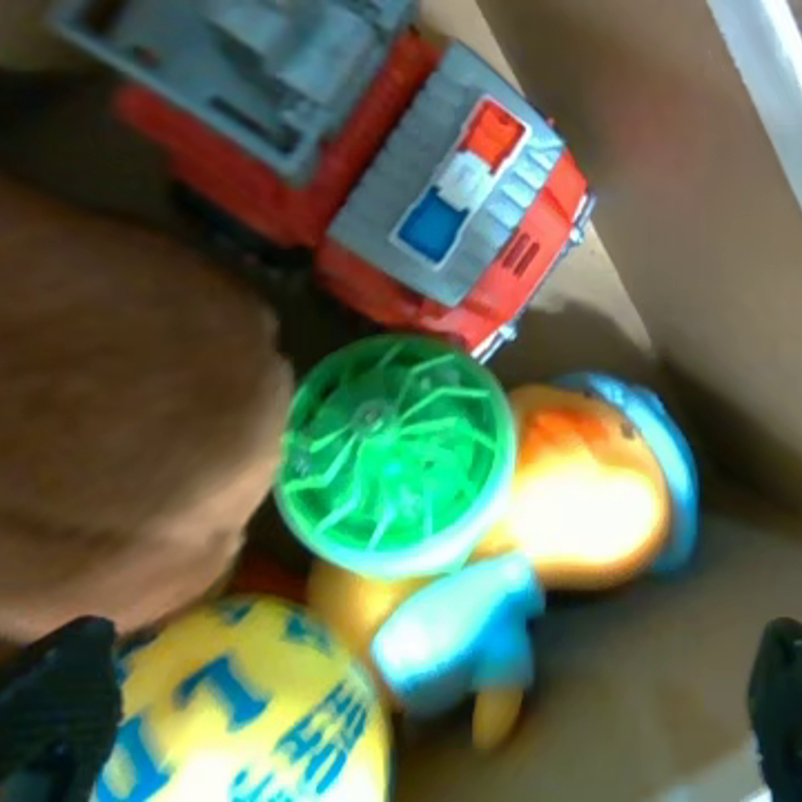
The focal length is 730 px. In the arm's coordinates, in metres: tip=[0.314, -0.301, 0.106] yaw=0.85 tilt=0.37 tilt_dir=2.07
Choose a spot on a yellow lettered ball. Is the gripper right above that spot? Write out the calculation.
Yellow lettered ball: pixel (252, 714)
Going straight down, the gripper lands at: (386, 548)
Gap right in the image: about -0.024 m
Gap up in the image: about -0.020 m
Image right, in the arm's axes = (cos(yaw), sin(yaw)) = (cos(0.85), sin(0.85)) = (0.660, 0.751)
Image up, in the arm's axes = (-sin(yaw), cos(yaw)) = (-0.751, 0.660)
Move = gap right * image right + gap up * image up = -0.024 * (0.660, 0.751) + (-0.020) * (-0.751, 0.660) = (-0.001, -0.031) m
Target = tip + move = (0.314, -0.301) + (-0.001, -0.031) = (0.313, -0.332) m
Distance to move = sqrt((-0.001)^2 + (-0.031)^2) = 0.031 m
Lined up (within 0.02 m)? 0.031 >= 0.02, so no
